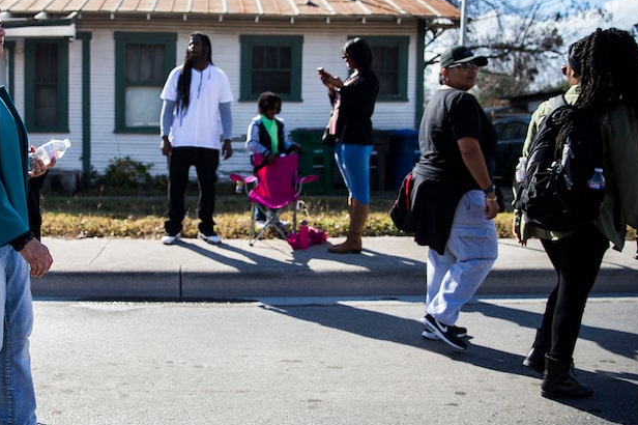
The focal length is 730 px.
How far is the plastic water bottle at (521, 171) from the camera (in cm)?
394.5
